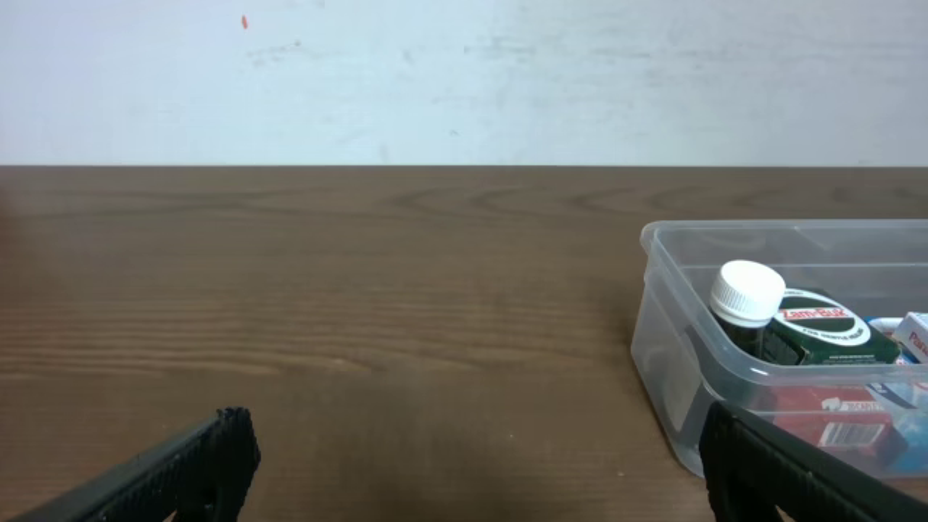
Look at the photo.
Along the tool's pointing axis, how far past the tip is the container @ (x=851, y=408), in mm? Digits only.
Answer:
99
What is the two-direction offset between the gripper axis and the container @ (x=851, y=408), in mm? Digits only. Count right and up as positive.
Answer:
184, -88
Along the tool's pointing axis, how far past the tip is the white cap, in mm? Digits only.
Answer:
126
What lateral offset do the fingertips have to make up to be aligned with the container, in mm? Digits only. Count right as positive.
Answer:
184
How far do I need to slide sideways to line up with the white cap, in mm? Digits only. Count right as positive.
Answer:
135
